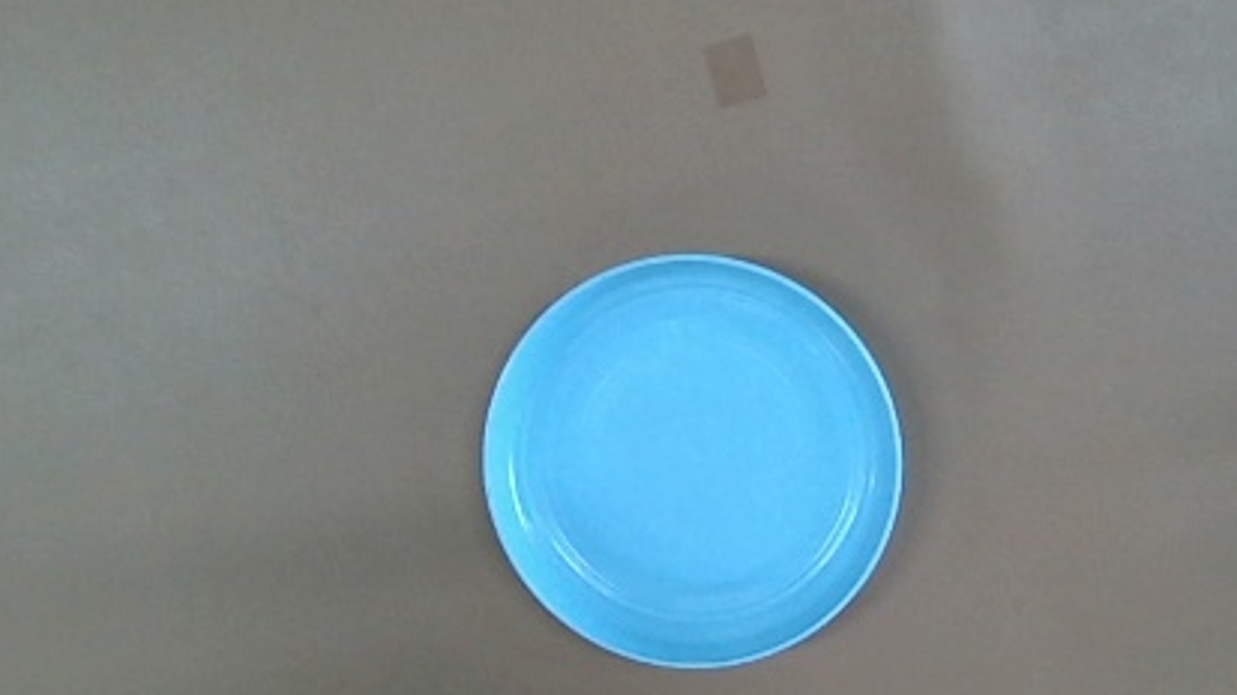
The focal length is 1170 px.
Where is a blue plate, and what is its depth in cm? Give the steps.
Position in the image: (693, 438)
Edge pixels: (486, 461), (900, 461)
Size in pixels = 900 - 486 = 414 px
Real size ~ 19.6 cm
Distance from the camera = focal length * real size / size in pixels = 1170 * 19.6 / 414 = 55.4 cm
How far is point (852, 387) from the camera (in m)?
0.553
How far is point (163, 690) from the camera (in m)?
0.599
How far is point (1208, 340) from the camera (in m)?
0.554
